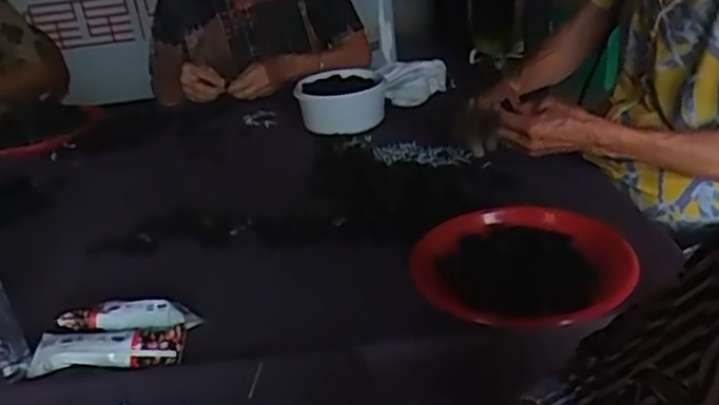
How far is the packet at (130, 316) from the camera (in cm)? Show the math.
Endpoints: (55, 322), (203, 318)
Actual size ≈ 15.4 cm
Size in pixels = √((203 − 55)² + (322 − 318)²) = 148 px
Focal length ≈ 670 px
Depth = focal length × actual size ÷ size in pixels = 670 × 15.4 ÷ 148 = 69.7 cm
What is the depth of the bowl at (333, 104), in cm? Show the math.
Endpoints: (293, 95), (384, 95)
Actual size ≈ 15.8 cm
Size in pixels = 384 − 293 = 91 px
Depth = focal length × actual size ÷ size in pixels = 670 × 15.8 ÷ 91 = 116.3 cm
